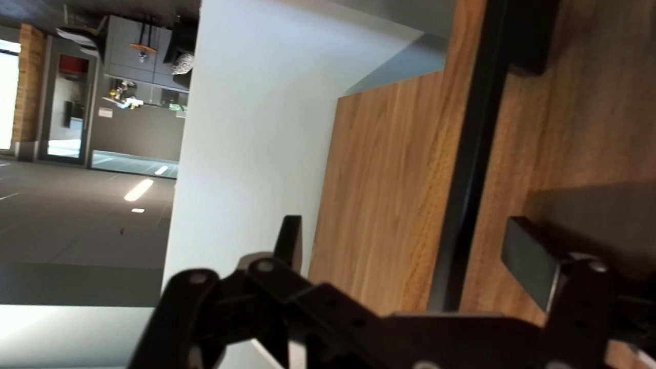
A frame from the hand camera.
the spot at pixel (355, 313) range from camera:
0.087 metres.
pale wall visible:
True.
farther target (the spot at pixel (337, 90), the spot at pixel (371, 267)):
The spot at pixel (337, 90).
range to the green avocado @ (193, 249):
Not in view.
